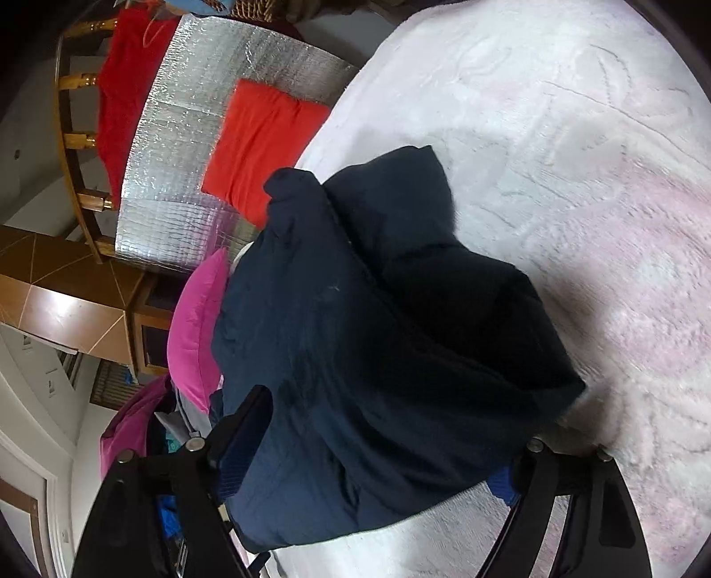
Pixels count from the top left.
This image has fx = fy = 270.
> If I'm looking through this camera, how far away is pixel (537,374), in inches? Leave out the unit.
3.3
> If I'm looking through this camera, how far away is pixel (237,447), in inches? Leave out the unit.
3.1
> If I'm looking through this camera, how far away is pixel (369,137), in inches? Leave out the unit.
10.9
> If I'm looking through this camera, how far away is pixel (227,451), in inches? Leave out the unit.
2.8
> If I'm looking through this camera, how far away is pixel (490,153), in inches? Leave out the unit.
5.5
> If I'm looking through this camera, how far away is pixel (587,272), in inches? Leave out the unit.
3.3
